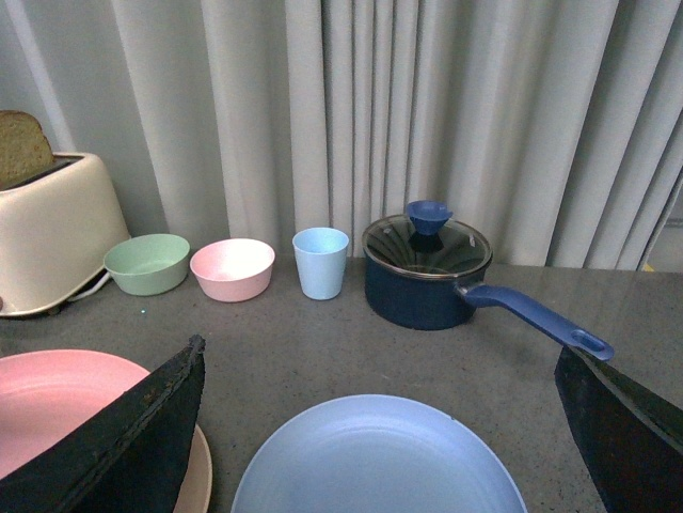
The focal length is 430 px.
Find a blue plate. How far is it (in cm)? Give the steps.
Position in the image: (374, 461)
Opposite edges: (255, 453), (494, 453)
Apparent span = 494 − 255 = 239 px
True span ≈ 20.0 cm
Depth = focal length × true span / apparent span = 430 × 20.0 / 239 = 36.0 cm
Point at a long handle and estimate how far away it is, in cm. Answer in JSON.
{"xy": [539, 316], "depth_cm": 41.3}
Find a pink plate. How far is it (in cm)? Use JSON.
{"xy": [53, 406], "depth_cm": 40.4}
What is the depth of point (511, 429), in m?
0.413
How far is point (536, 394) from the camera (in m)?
0.451
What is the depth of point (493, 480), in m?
0.348
